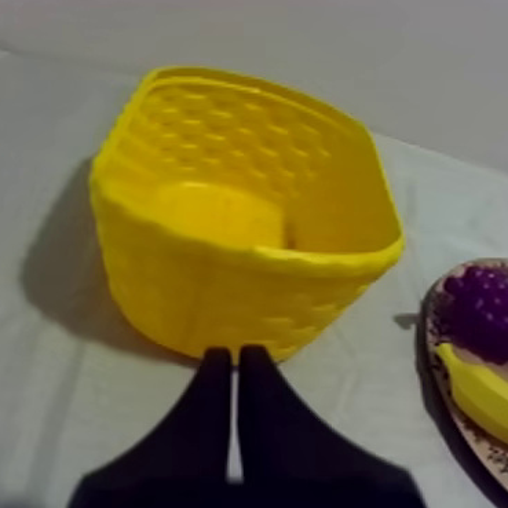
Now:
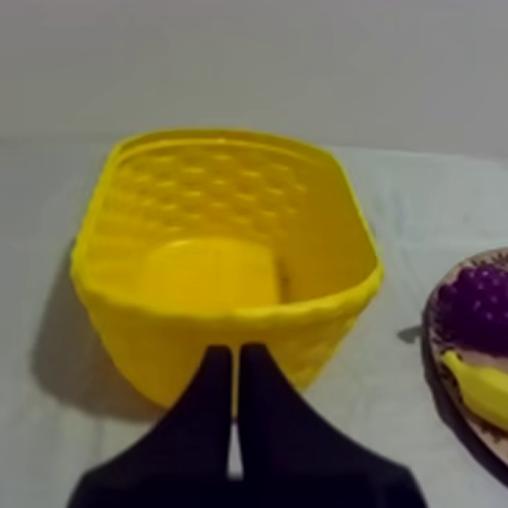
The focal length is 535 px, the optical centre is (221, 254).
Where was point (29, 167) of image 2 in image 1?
[50, 84]
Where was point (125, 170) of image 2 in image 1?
[155, 97]
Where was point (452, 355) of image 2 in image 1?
[447, 347]
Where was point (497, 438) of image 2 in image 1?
[478, 438]
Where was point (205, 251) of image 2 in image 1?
[216, 197]
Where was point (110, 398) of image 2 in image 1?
[97, 323]
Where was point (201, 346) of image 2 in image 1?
[212, 278]
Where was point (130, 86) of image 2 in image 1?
[167, 24]
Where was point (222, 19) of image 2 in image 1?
out of view
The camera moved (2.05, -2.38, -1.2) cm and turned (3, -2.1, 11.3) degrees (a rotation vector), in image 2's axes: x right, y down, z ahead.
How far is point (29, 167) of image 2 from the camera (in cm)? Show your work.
Match in image 1: (50, 84)
Lens distortion: too large to triangulate
Depth by eye: about 63.2 cm
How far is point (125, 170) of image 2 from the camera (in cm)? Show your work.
Match in image 1: (155, 97)
Lens distortion: too large to triangulate
Depth by eye: about 44.6 cm
